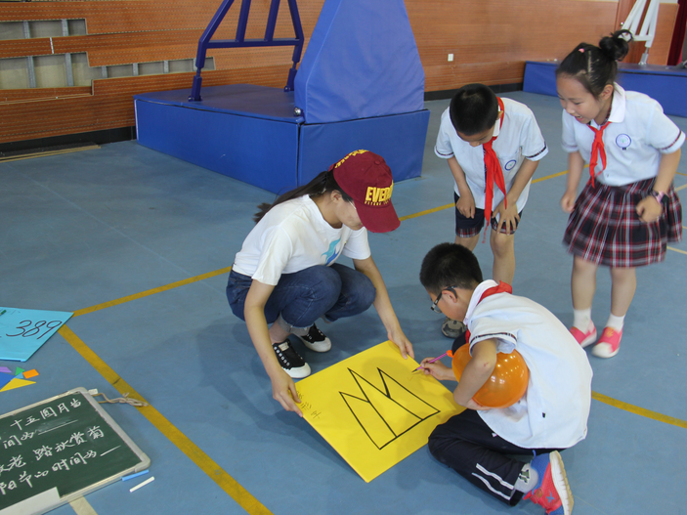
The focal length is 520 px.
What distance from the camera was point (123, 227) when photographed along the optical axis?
2830 mm

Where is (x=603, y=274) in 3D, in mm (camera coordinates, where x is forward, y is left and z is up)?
(2567, -1270, -81)

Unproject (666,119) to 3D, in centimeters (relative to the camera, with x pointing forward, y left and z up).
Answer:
(161, -99, 42)

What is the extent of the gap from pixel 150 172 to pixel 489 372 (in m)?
3.36

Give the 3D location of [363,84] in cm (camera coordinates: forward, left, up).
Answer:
(332, -12, 111)

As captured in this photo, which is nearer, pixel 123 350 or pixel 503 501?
pixel 503 501

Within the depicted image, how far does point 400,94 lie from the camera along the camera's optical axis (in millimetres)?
3571

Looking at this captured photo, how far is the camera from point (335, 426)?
4.66 feet

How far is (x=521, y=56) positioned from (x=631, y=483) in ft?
27.4

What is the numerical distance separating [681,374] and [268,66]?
501cm

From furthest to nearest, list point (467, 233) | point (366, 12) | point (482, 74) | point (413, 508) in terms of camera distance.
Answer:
point (482, 74), point (366, 12), point (467, 233), point (413, 508)

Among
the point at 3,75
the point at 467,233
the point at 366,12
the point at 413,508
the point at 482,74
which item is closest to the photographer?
the point at 413,508

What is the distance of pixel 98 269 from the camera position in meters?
2.35

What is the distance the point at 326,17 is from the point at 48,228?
78.8 inches

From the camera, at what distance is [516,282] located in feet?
7.80

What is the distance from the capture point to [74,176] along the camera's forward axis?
12.1 feet

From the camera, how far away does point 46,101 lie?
4309 millimetres

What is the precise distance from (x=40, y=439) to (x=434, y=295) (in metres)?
1.12

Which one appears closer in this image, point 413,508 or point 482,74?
point 413,508

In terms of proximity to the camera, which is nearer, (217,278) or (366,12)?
(217,278)

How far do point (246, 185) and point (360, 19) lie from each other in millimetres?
1330

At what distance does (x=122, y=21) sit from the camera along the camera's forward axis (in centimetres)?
451

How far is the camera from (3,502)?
3.81ft
